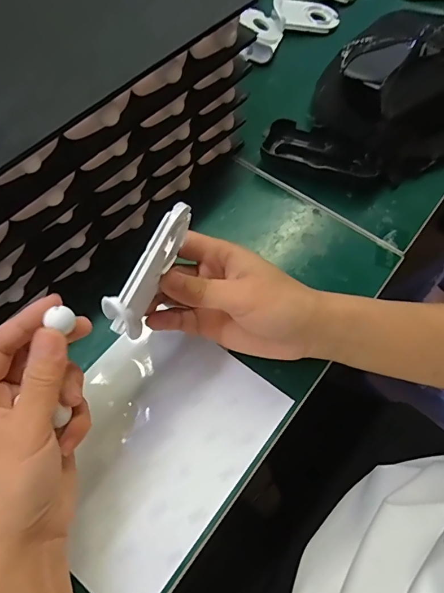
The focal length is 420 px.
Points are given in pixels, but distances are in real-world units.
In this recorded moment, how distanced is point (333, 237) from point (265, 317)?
15.2 cm

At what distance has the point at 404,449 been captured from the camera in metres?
0.48

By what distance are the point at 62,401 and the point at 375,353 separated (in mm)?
213

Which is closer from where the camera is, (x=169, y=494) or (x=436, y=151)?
(x=169, y=494)

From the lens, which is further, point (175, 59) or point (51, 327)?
point (175, 59)

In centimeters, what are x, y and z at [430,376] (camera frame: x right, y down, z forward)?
(15.7, 6.0, 31.6)

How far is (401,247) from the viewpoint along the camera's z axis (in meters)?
0.38

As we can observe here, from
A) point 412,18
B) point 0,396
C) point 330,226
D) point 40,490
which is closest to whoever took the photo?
point 40,490

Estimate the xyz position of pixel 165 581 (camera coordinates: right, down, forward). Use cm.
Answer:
(-3.5, 17.3, 25.3)

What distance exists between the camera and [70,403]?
0.781 ft

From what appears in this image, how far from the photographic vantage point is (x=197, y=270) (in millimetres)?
294

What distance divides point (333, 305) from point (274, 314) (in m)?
0.04

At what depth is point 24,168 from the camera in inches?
9.94

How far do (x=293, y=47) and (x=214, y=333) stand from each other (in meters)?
0.42

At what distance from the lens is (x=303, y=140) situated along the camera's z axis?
42.6 cm

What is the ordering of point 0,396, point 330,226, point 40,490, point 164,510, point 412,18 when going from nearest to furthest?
point 40,490 < point 0,396 < point 164,510 < point 330,226 < point 412,18

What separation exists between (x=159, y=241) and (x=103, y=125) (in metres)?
0.11

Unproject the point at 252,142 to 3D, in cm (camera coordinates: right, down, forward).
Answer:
(3.1, -15.7, 43.0)

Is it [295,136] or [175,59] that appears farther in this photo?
[295,136]

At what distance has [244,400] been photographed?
0.31m

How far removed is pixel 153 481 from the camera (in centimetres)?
28.0

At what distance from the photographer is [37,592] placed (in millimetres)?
204

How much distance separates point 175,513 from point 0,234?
212 mm
